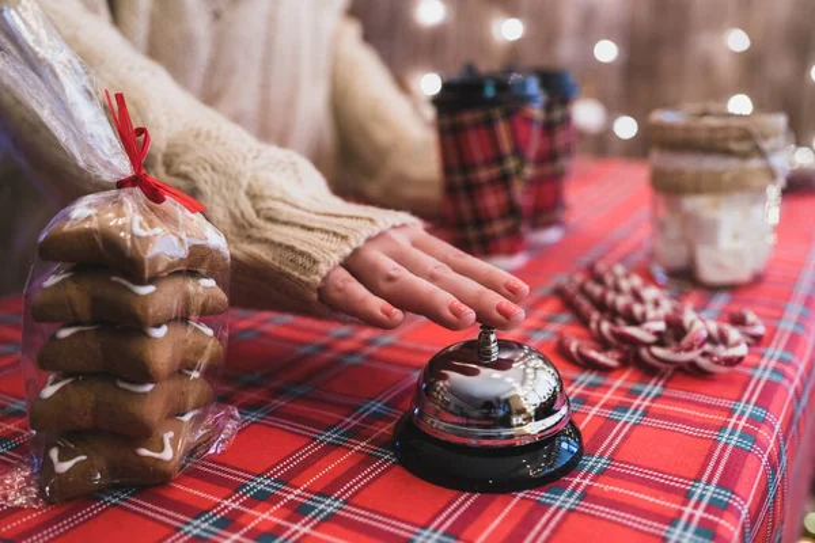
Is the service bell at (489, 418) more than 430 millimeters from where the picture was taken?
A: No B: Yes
B
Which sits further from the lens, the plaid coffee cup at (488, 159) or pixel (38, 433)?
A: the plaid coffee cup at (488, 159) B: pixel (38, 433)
A
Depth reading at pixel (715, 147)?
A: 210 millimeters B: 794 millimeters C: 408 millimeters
B
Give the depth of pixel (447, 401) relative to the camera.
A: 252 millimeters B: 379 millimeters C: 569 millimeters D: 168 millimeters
C
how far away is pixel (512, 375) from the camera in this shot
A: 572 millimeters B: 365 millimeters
A
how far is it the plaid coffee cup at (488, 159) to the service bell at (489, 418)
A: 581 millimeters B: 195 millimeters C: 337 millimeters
C
